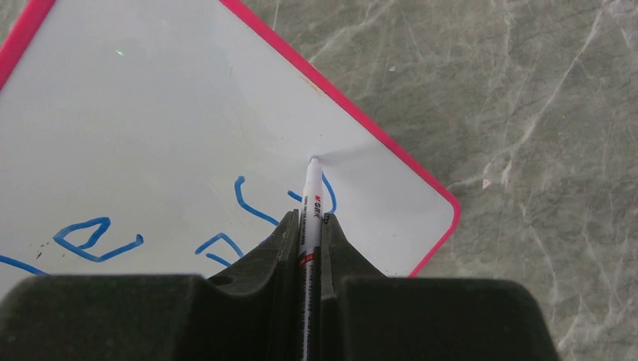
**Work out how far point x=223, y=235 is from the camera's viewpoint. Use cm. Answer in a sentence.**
The estimated depth of point x=223, y=235 from the camera is 18.5 cm.

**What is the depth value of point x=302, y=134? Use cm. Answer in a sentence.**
The estimated depth of point x=302, y=134 from the camera is 17.5 cm.

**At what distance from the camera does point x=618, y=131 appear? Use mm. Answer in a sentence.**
In this image, the depth of point x=618, y=131 is roughly 262 mm.

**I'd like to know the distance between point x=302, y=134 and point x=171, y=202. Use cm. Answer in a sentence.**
The straight-line distance between point x=302, y=134 and point x=171, y=202 is 7.6 cm.

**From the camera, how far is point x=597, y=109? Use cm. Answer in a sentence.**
The range from the camera to point x=597, y=109 is 26.6 cm.

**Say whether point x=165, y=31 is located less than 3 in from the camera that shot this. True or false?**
false

